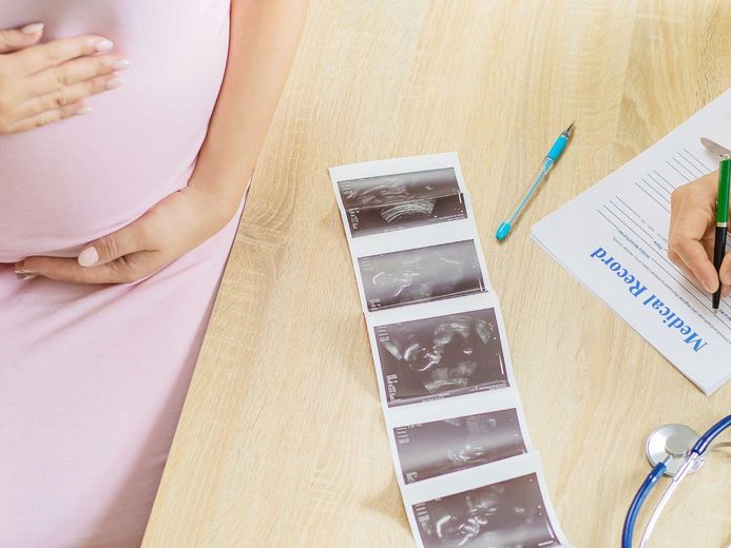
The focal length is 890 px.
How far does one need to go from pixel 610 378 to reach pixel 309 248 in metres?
0.38

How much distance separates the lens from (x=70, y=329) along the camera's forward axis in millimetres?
1105

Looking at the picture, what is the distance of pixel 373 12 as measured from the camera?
1.21 meters

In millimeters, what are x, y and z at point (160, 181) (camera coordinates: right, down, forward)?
(-240, -108, 1048)

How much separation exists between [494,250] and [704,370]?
0.28 meters

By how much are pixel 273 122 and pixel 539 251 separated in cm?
38

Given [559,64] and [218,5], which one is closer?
[218,5]

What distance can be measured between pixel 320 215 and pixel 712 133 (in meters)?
0.51

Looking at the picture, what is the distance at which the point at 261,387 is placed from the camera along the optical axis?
982 millimetres

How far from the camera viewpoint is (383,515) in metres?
0.93

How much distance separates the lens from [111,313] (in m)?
1.11

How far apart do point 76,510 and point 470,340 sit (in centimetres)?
52

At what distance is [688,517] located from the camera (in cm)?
94

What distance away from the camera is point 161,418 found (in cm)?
108

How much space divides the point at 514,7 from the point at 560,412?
0.57 meters

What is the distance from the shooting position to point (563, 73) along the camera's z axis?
1176 millimetres

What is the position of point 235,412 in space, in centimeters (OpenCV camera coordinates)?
(-14, 15, 97)

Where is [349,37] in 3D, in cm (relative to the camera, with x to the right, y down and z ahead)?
(-2, -32, 120)

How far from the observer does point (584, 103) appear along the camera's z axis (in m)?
1.15
